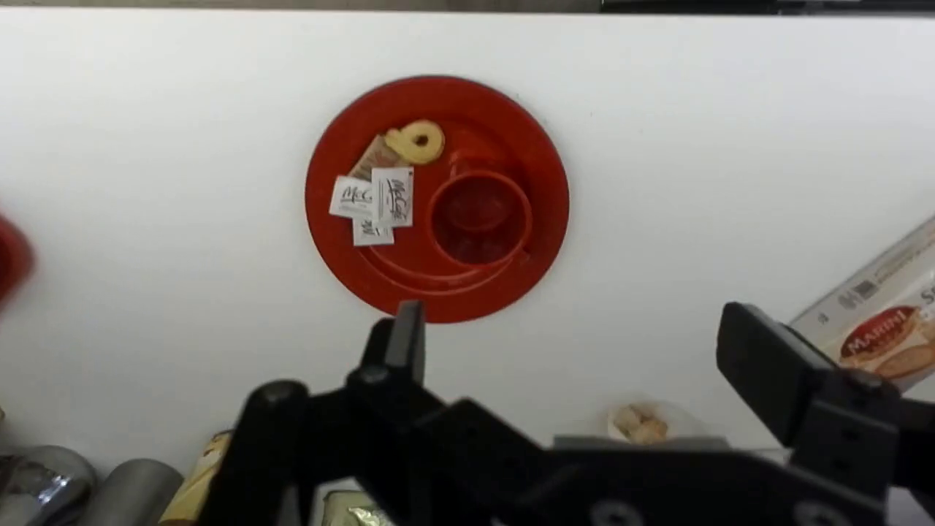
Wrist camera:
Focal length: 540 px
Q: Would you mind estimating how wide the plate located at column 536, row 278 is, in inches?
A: 10.2 in.
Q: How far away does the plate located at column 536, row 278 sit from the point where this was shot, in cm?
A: 54.2 cm.
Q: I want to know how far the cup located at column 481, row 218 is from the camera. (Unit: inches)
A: 20.8 in.
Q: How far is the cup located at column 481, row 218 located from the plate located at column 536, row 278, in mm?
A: 83 mm.
